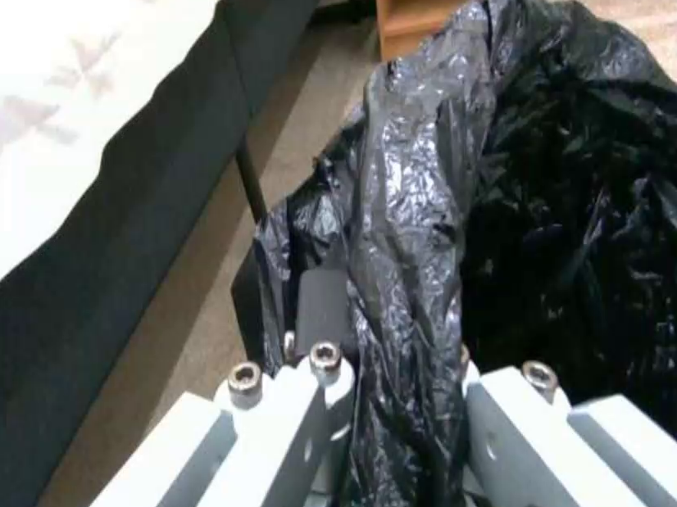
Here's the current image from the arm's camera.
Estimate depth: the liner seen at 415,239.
4 inches
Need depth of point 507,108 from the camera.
6 inches
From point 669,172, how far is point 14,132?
12 inches
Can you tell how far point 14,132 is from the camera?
8 inches
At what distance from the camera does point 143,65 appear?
12 inches
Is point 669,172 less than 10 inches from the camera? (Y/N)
Y
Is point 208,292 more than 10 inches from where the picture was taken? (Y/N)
Y
